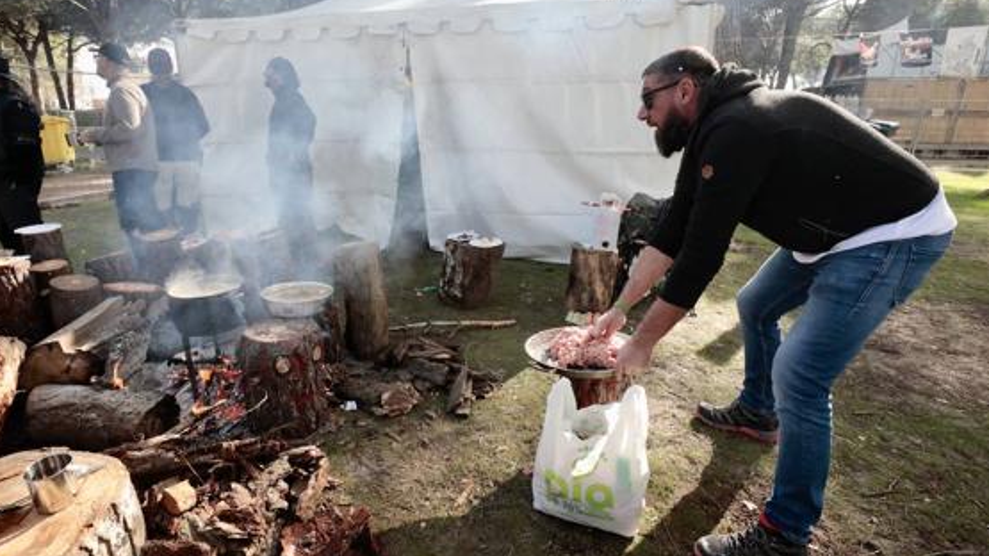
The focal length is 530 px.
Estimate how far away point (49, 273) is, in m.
4.230
